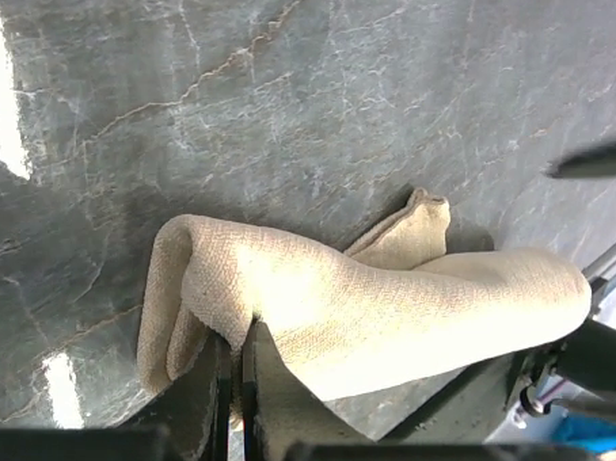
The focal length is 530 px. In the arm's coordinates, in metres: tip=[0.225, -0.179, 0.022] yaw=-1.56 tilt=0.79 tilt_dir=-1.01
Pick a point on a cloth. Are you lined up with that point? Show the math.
Cloth: pixel (390, 312)
Where the gripper would land if lowered vertically: (200, 308)
Gap right in the image ≈ 0.054 m
Gap up in the image ≈ -0.011 m
Image right, in the arm's axes = (cos(yaw), sin(yaw)) = (cos(-1.56), sin(-1.56)) = (0.011, -1.000)
Image up, in the arm's axes = (-sin(yaw), cos(yaw)) = (1.000, 0.011)
Move = gap right × image right + gap up × image up = 0.054 × (0.011, -1.000) + (-0.011) × (1.000, 0.011) = (-0.010, -0.054) m
Target = tip + move = (0.225, -0.179) + (-0.010, -0.054) = (0.215, -0.233) m
Length of the move = √((-0.010)² + (-0.054)²) = 0.055 m
Lined up (within 0.02 m)? 0.055 ≥ 0.02, so no
